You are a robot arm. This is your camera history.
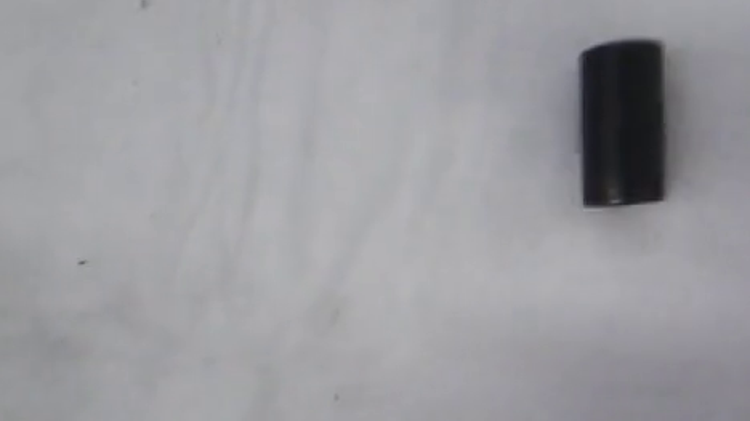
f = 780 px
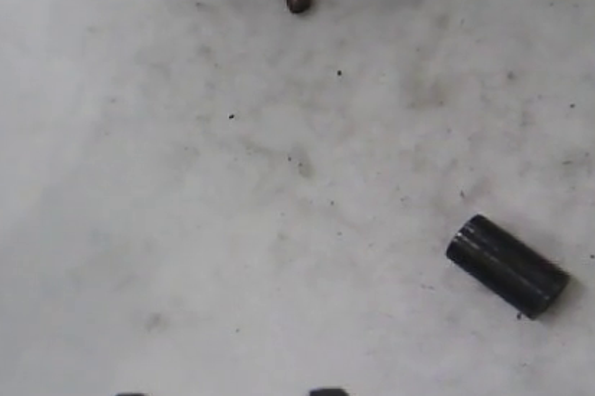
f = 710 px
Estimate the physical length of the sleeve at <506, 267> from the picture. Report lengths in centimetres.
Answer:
4 centimetres
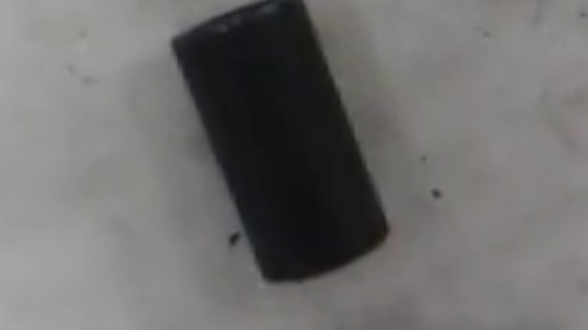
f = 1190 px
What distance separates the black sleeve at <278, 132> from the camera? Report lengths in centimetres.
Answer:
15 centimetres
